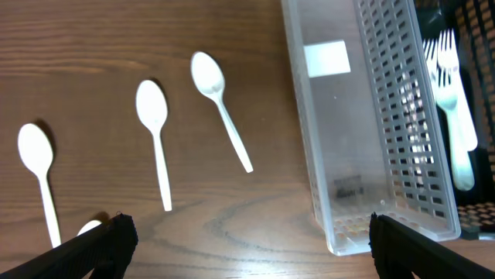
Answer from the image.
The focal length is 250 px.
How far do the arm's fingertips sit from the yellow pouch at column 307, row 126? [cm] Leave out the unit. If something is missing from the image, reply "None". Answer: None
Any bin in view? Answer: yep
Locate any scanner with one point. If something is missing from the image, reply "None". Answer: None
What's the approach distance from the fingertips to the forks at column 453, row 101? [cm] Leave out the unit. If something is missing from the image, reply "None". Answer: 24.5
